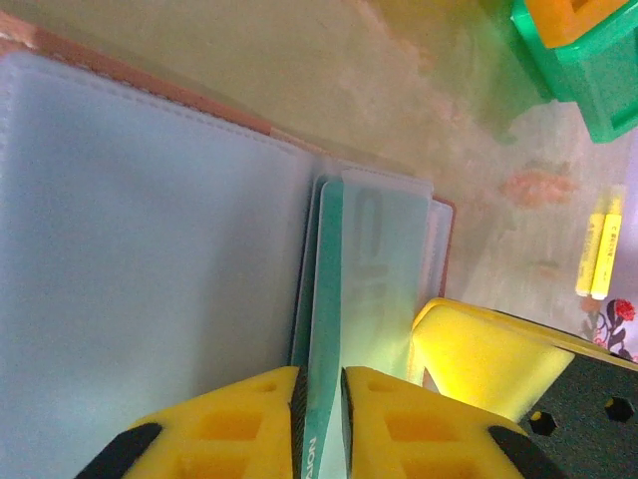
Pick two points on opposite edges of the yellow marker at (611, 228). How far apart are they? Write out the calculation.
Actual size ≈ 13.8 cm
Opposite edges: (598, 300), (619, 186)
Size in pixels = √((619 − 598)² + (300 − 186)²) = 116 px
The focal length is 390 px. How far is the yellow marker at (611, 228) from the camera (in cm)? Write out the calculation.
Depth = focal length × actual size ÷ size in pixels = 390 × 13.8 ÷ 116 = 46.4 cm
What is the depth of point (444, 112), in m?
0.15
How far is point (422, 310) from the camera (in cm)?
13.3
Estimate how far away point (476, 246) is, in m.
0.19
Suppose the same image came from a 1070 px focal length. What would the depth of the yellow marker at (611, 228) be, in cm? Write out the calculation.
Depth = focal length × actual size ÷ size in pixels = 1070 × 13.8 ÷ 116 = 127.3 cm
